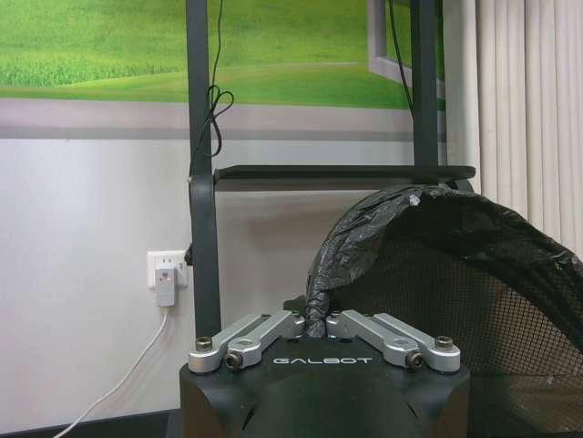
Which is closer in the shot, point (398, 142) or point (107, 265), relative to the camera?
point (107, 265)

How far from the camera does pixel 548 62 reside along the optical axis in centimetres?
86.4

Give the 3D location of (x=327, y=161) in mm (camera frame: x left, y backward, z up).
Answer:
(-88, -905, 156)

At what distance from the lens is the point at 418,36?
824 mm

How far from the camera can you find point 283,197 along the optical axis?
0.881 m

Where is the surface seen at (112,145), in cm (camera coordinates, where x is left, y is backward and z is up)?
(40.2, -79.5, 17.5)

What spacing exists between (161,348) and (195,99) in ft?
1.830

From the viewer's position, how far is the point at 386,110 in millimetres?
937

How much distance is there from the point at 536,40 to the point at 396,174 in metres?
0.587

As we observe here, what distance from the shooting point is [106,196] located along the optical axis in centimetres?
79.5

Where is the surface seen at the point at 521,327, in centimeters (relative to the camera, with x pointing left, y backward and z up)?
(-18.2, -28.2, -8.2)

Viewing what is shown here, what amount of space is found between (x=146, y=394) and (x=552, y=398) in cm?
81.8

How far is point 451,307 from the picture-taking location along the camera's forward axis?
0.997 feet

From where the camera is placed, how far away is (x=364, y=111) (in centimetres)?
92.3

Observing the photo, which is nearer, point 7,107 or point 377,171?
point 377,171

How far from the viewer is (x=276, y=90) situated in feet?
2.861

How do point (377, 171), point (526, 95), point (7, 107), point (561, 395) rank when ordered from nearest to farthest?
1. point (561, 395)
2. point (377, 171)
3. point (7, 107)
4. point (526, 95)

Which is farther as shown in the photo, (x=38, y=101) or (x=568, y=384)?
(x=38, y=101)

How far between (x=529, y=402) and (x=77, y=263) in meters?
0.835

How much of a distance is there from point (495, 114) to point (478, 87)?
0.076 m

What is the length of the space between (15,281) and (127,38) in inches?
22.99

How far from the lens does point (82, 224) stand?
2.579ft

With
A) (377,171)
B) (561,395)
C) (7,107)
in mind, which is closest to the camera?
(561,395)
